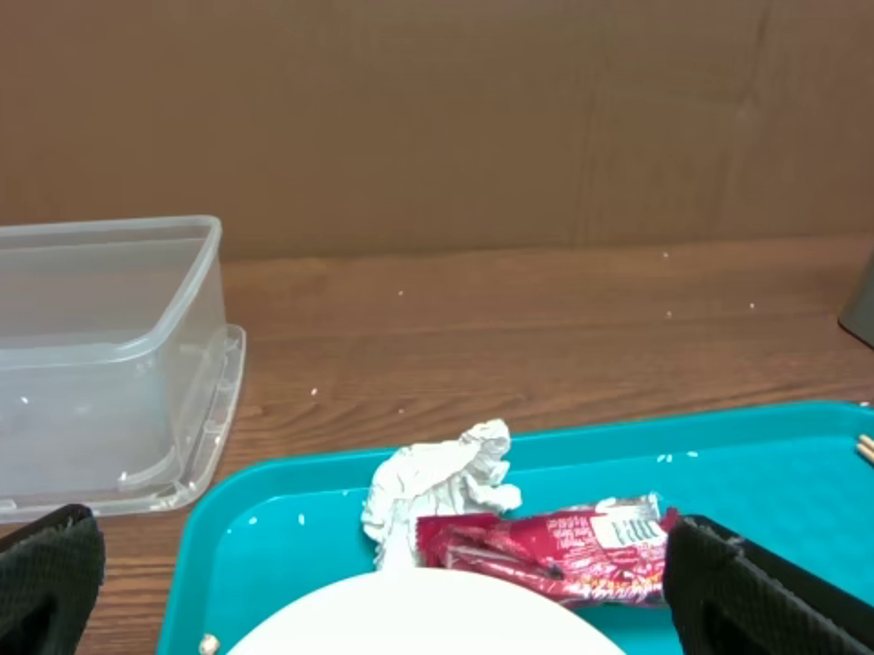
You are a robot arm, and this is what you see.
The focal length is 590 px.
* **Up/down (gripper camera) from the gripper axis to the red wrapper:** down
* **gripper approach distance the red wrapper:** 0.13 metres
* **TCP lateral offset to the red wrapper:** right 0.09 metres
